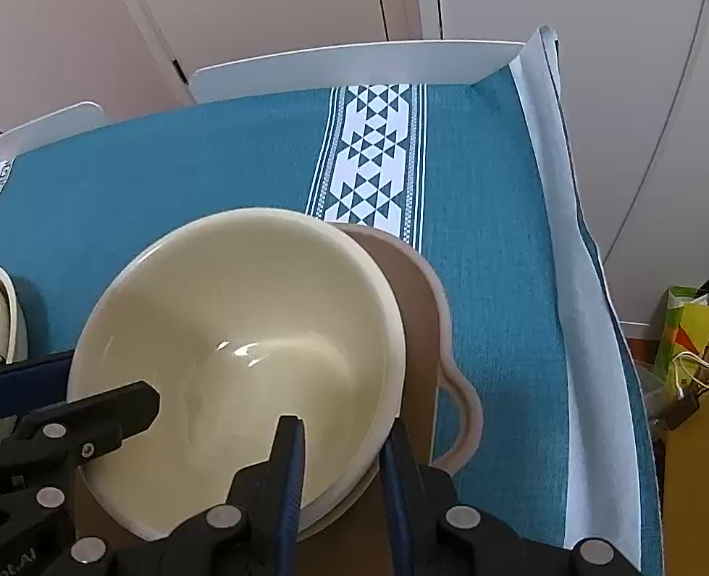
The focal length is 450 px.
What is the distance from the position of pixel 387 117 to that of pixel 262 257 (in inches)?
7.73

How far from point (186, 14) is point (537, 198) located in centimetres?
141.3

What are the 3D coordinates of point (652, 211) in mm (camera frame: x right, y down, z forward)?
(471, -127, 586)

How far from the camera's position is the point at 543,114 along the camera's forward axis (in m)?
0.235

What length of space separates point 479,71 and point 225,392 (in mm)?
278

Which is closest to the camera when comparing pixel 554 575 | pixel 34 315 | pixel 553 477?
pixel 554 575

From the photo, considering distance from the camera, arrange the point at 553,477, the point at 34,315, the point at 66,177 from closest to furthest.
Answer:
the point at 553,477
the point at 34,315
the point at 66,177

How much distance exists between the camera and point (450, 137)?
280 mm

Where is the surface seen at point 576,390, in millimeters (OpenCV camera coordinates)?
(101, 45, 182)

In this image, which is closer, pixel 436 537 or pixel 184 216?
pixel 436 537

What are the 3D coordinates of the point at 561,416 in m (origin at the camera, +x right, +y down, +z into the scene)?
(0.094, 0.057, 0.181)

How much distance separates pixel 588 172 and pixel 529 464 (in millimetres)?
541

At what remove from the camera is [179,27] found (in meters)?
1.231

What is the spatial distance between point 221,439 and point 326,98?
0.872 ft

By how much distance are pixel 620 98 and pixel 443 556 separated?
586mm

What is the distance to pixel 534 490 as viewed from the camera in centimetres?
16.7

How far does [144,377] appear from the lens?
150 millimetres

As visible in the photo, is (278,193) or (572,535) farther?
(278,193)

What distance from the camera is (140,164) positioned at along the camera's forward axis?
13.28 inches

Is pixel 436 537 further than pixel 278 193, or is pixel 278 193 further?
pixel 278 193

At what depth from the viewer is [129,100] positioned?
4.024ft

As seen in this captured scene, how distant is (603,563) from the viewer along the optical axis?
6.0cm

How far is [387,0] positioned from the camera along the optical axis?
3.538 feet
